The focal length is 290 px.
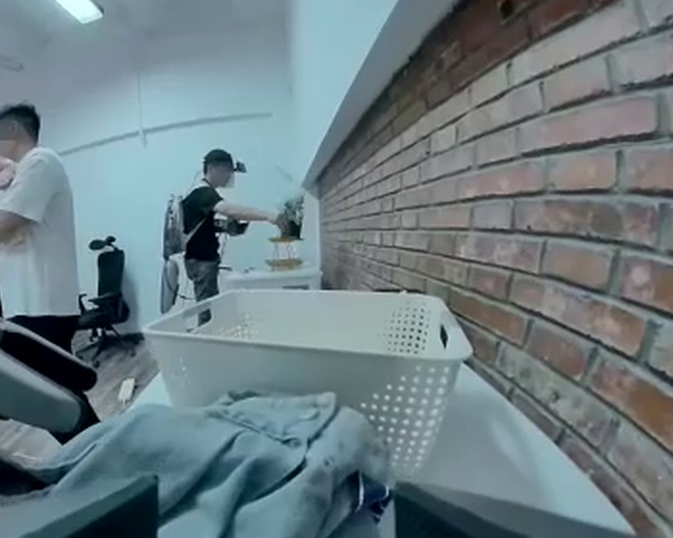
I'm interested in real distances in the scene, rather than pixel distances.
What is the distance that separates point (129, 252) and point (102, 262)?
0.29m

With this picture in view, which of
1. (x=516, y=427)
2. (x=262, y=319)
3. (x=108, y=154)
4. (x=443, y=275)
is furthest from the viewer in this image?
(x=108, y=154)

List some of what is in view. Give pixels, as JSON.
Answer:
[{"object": "denim", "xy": [233, 529]}]

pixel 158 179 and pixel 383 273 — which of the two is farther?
pixel 158 179

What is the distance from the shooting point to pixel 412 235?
0.87 meters

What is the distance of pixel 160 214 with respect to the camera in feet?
8.43

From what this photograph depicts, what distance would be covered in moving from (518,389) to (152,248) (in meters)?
3.05

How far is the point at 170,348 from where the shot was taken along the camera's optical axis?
0.27 metres

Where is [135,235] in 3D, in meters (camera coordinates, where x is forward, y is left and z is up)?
(2.538, 1.971, 0.436)

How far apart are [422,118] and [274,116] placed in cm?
228.2

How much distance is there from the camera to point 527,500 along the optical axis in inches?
8.80

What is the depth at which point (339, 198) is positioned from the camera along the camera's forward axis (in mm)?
1857

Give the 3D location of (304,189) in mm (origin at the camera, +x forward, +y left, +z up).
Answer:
(2723, 276, 739)

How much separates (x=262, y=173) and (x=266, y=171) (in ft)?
0.13

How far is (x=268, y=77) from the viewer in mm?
2591

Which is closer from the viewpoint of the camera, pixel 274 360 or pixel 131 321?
pixel 274 360

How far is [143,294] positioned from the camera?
2.59m

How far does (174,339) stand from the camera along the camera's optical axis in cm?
26.3
